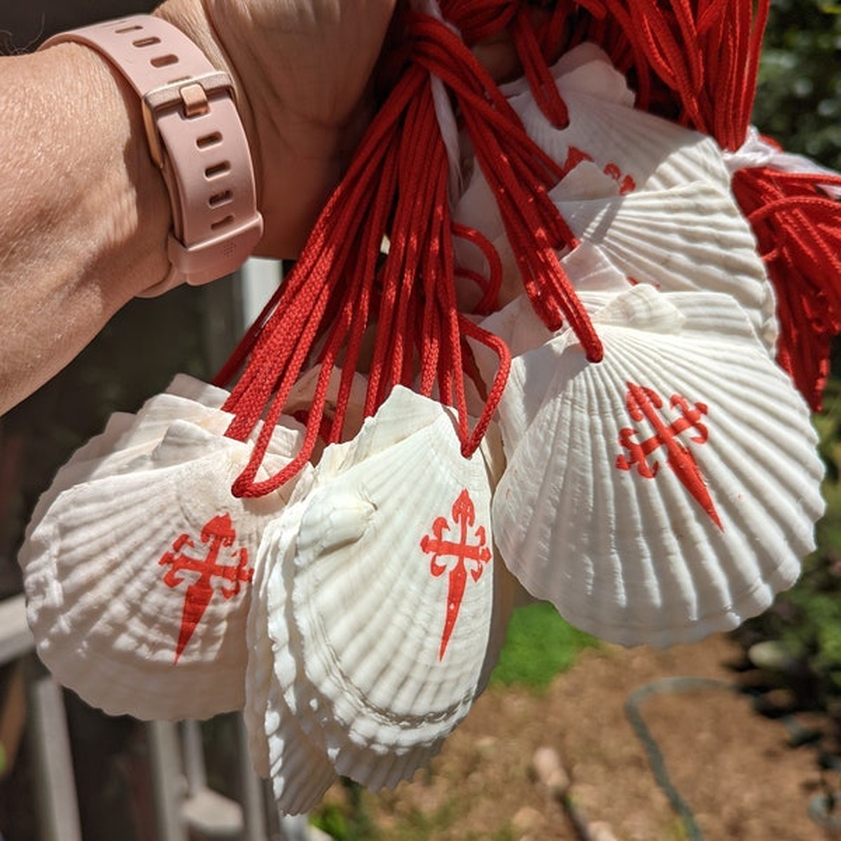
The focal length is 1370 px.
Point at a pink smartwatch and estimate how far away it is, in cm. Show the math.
Location: (187, 145)
Opposite edges: (139, 16), (231, 271)
Size in the image = √((231 − 139)² + (271 − 16)²) = 271 px
True size ≈ 7.0 cm
Distance from the camera = focal length × true size / size in the image = 1370 × 7.0 / 271 = 35.4 cm
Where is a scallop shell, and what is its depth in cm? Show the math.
Location: (387, 595)
Opposite edges: (362, 782), (412, 393)
Size in the image = √((412 − 362)² + (782 − 393)²) = 392 px
True size ≈ 9.5 cm
Distance from the camera = focal length × true size / size in the image = 1370 × 9.5 / 392 = 33.2 cm
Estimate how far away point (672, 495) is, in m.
0.337
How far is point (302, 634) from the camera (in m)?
0.319
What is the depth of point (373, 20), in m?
0.361
